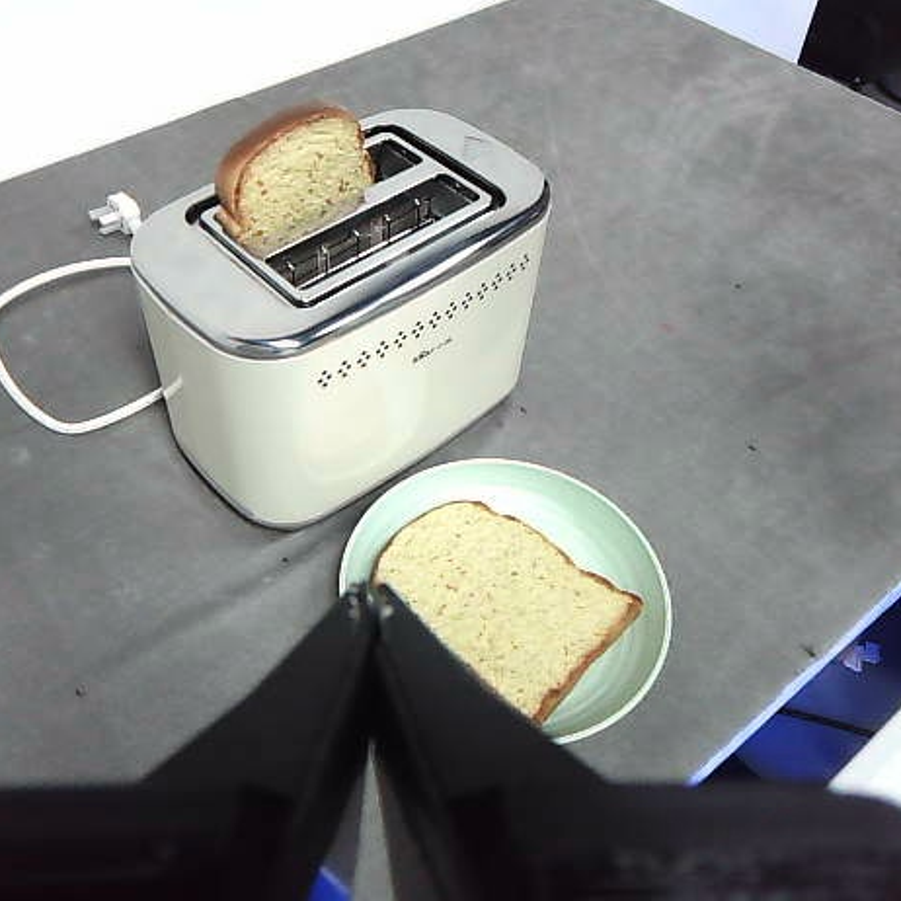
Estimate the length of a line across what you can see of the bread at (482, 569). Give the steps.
True size ~ 13.7 cm
Endpoints: (423, 516), (589, 664)
Size in the image = sqrt((589 - 423)**2 + (664 - 516)**2) = 222 px
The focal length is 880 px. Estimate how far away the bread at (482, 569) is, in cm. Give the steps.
Depth = focal length * true size / size in the image = 880 * 13.7 / 222 = 54.3 cm
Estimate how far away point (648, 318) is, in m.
0.731
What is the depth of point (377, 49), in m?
1.045
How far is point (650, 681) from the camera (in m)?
0.486
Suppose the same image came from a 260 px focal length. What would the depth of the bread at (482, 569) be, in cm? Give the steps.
Depth = focal length * true size / size in the image = 260 * 13.7 / 222 = 16.0 cm
